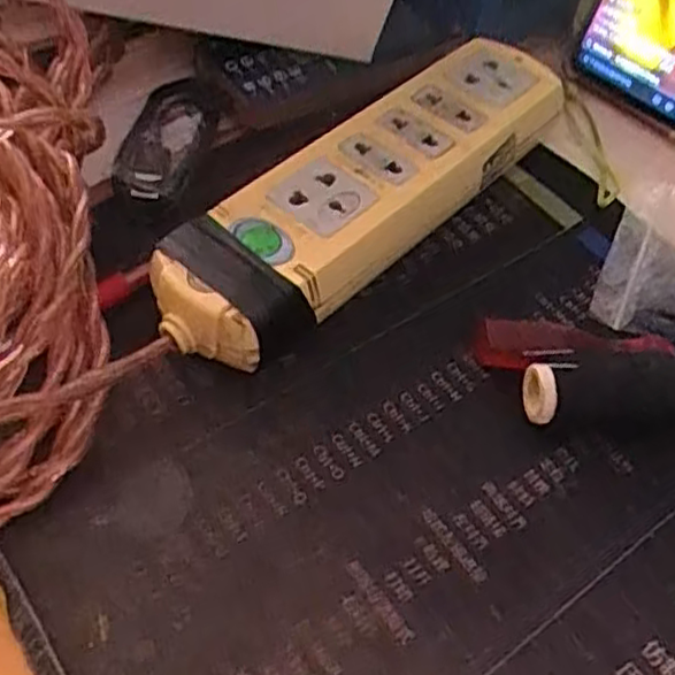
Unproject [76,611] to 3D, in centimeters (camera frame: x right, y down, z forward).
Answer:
(-7.9, 8.3, 24.4)

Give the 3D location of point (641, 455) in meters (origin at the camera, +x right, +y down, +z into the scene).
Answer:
(0.108, 0.042, 0.284)

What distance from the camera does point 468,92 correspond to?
1.173 feet

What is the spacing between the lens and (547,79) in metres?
0.363

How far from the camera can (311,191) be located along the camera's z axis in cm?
31.1

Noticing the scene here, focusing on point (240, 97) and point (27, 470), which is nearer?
point (27, 470)

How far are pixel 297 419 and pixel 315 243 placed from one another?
66mm

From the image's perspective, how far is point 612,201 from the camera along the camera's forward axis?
13.93 inches

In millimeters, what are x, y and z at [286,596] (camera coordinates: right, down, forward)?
(-16, 81, 250)

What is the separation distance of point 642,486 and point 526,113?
167mm

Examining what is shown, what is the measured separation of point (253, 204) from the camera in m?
0.305

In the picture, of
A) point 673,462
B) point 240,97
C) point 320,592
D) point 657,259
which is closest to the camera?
point 320,592

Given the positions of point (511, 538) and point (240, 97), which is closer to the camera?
point (511, 538)

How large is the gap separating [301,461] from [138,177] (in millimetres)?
148

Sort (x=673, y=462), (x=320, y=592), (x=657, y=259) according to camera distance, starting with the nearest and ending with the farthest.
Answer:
(x=320, y=592) < (x=673, y=462) < (x=657, y=259)

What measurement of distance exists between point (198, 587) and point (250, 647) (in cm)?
2.5

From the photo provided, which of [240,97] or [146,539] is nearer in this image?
[146,539]

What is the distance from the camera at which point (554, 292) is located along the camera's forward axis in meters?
0.327

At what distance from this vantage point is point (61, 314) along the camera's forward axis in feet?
0.900

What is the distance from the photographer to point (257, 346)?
27.7cm

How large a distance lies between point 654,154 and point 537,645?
0.254 metres

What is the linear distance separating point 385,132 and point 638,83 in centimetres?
15.1

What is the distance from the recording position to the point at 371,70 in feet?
1.271
